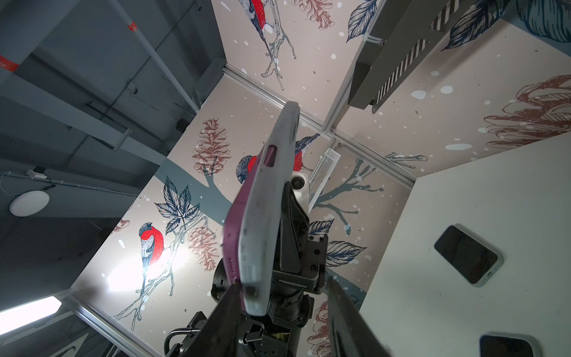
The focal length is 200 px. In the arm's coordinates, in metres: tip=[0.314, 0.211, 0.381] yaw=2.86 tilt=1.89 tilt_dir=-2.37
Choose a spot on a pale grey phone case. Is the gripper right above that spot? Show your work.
Pale grey phone case: pixel (265, 231)
Where the gripper would land: (285, 290)
Offset right in the image ≈ 0.018 m (measured in the arm's xy plane; from this camera angle, the point appears left of the landing spot)
Offset up in the image ≈ -0.018 m (measured in the arm's xy plane; from this camera angle, the point appears above the landing spot)
Image right, in the arm's axes = (cos(yaw), sin(yaw)) = (cos(2.86), sin(2.86)) = (-0.961, 0.278)
Image up, in the arm's axes = (-sin(yaw), cos(yaw)) = (-0.278, -0.961)
Move = offset right · image right + offset up · image up = 0.018 · (-0.961, 0.278) + (-0.018) · (-0.278, -0.961) = (-0.012, 0.022) m
Goal = tip + move = (0.314, 0.211) + (-0.012, 0.022) = (0.302, 0.233) m
Distance to move = √((-0.012)² + 0.022²) = 0.025 m
Lined up (within 0.02 m)? 0.025 ≥ 0.02, so no
